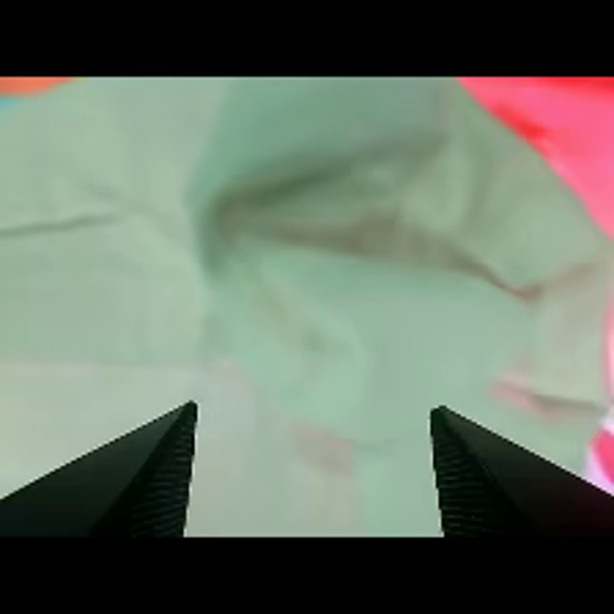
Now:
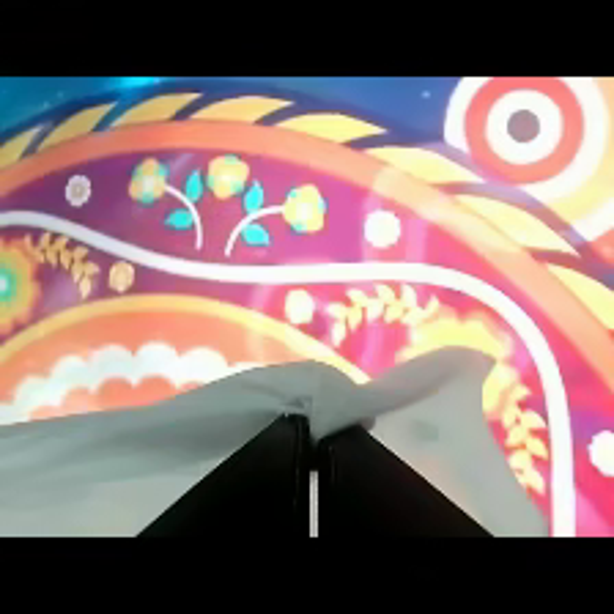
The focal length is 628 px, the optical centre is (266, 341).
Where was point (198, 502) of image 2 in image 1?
on the gripper
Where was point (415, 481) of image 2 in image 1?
on the gripper
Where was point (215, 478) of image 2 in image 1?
on the gripper
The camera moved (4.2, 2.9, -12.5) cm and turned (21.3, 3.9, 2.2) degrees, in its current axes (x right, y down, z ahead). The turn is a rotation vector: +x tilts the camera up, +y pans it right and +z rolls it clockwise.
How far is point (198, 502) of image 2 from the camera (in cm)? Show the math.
In image 1: it moves with the camera, so can't triangulate
Estimated depth ≈ 11.3 cm
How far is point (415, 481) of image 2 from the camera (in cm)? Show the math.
In image 1: it moves with the camera, so can't triangulate
Estimated depth ≈ 12.4 cm
